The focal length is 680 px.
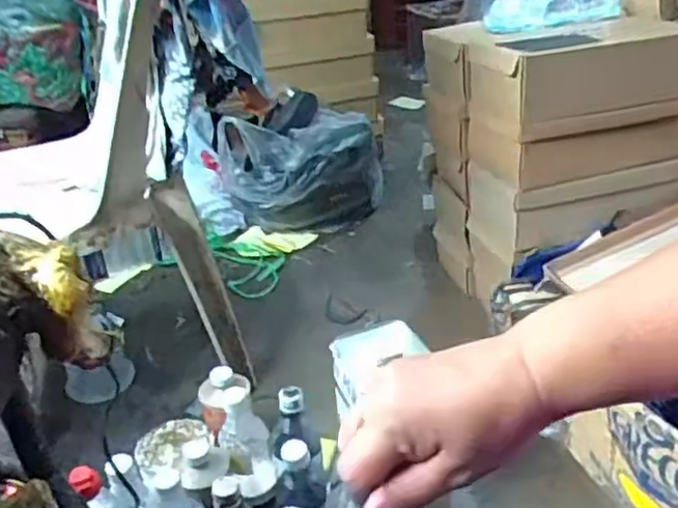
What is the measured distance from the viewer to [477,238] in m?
1.191

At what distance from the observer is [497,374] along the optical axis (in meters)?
0.349

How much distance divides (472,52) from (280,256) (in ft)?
2.197

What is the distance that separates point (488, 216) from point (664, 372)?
82.9 centimetres

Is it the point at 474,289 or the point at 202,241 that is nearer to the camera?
the point at 202,241

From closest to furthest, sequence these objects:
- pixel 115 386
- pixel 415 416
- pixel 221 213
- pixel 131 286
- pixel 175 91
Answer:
pixel 415 416 < pixel 175 91 < pixel 115 386 < pixel 131 286 < pixel 221 213

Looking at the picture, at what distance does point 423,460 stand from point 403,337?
53.6 centimetres

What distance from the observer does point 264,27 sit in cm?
179.8

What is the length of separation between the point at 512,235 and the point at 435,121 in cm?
34.7

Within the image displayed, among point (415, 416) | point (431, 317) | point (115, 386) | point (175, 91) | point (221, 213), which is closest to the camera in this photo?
point (415, 416)

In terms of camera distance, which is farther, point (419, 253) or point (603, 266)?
point (419, 253)

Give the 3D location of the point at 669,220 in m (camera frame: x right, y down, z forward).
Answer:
(0.540, -0.055, 1.110)

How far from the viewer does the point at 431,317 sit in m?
1.313

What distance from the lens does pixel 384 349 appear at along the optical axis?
853 millimetres

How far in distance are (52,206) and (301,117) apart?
899mm

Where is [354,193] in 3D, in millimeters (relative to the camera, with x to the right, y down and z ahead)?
(37, -149, 1668)

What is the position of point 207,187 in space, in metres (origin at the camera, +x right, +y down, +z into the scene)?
(-0.324, -0.165, 1.676)

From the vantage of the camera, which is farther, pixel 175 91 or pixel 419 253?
pixel 419 253

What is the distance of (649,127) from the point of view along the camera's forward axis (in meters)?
1.067

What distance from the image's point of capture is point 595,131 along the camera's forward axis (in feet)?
3.414

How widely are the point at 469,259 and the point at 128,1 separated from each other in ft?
2.428

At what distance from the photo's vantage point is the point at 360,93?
6.369 ft

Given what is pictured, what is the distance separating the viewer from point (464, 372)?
1.156ft
